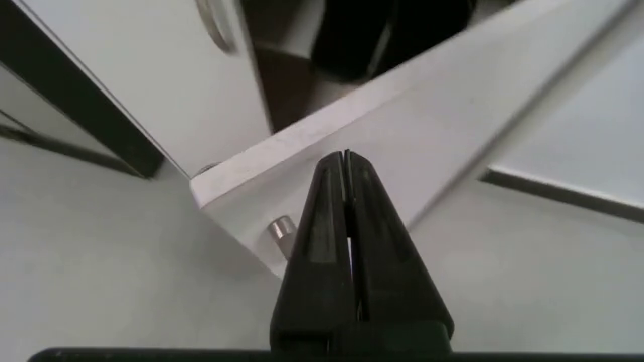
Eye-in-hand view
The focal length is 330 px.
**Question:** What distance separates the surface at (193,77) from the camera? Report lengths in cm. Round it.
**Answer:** It's 39 cm away.

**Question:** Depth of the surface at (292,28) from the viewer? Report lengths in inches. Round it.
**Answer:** 18 in from the camera.

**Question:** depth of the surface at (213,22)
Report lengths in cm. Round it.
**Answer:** That's 29 cm.

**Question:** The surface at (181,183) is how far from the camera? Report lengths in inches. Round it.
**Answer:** That's 43 in.

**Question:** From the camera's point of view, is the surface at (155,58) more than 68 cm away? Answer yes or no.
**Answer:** No

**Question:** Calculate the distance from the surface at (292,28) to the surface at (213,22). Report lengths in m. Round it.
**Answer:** Best guess: 0.19 m.

